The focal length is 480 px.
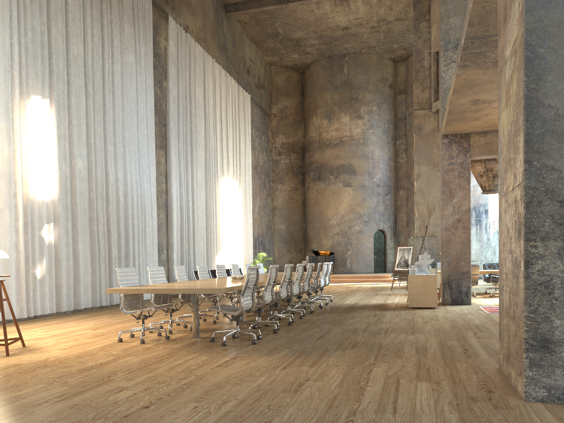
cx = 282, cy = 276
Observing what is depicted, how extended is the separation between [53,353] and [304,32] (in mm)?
20798

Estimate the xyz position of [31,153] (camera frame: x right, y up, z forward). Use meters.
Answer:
(-4.89, 2.41, 9.44)

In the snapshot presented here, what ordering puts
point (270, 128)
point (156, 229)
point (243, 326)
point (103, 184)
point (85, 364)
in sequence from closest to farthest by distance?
point (85, 364)
point (243, 326)
point (103, 184)
point (156, 229)
point (270, 128)

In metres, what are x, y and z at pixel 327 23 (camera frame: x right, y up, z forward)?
(2.02, 11.24, 21.51)

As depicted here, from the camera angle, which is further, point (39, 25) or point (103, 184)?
point (103, 184)

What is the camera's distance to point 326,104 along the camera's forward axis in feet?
82.6

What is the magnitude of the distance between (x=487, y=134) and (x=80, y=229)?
927 centimetres

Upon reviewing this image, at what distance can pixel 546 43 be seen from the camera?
11.5 feet

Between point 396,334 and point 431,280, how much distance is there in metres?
3.71

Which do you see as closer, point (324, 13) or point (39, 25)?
point (39, 25)

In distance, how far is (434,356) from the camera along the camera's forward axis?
17.4 feet

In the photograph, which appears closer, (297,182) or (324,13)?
(324,13)

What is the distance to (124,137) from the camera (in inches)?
490

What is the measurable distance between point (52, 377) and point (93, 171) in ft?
25.0

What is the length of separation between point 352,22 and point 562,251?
832 inches

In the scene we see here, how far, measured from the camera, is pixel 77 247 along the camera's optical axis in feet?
35.0

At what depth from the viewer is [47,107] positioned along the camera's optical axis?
387 inches

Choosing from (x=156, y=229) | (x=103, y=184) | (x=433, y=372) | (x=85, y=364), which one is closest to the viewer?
(x=433, y=372)

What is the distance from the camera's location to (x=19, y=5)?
30.1 feet

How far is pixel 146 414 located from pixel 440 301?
9.83 m

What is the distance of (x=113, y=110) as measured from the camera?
12085 millimetres

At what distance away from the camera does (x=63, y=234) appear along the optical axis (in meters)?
10.3

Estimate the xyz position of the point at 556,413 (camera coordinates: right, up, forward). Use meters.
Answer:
(1.88, -0.94, 3.31)
